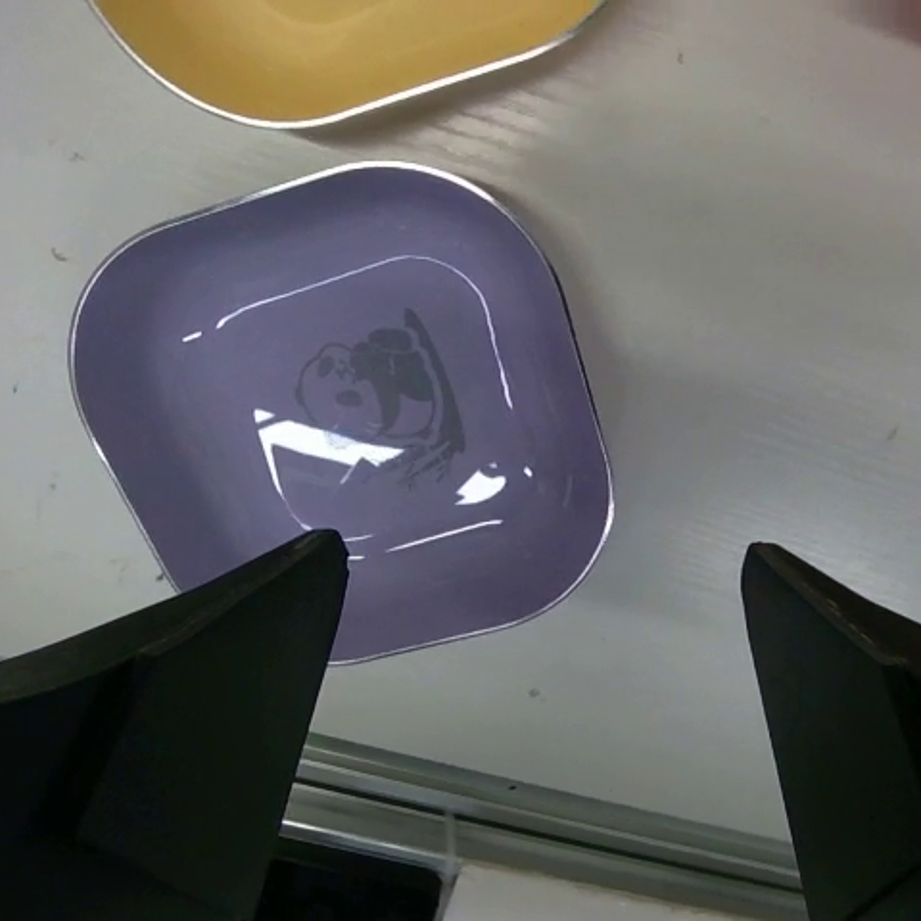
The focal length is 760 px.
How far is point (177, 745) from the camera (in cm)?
8.9
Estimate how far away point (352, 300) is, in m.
0.236
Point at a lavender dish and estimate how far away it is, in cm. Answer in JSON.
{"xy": [336, 350], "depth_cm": 24.2}
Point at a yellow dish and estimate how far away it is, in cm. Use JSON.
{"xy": [259, 62], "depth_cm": 20.3}
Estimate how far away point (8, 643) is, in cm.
28.4
